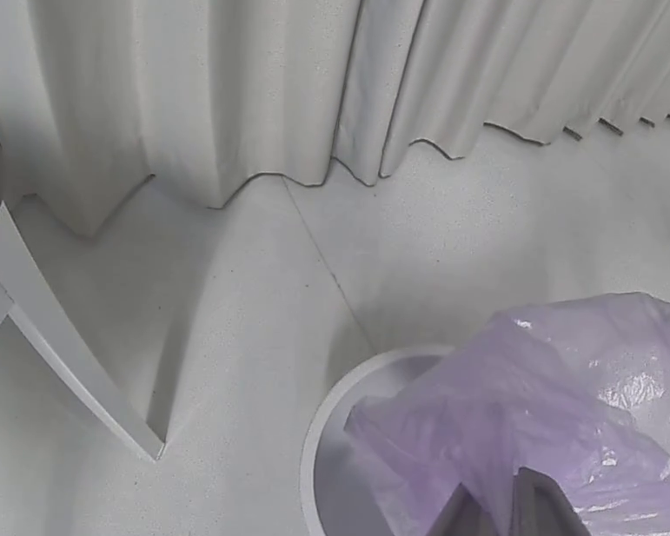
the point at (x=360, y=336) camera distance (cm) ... 66.9
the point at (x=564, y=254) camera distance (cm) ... 81.5
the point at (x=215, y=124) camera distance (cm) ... 62.9
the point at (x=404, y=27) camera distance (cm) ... 57.8
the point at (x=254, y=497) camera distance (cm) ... 52.7
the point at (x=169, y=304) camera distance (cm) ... 66.8
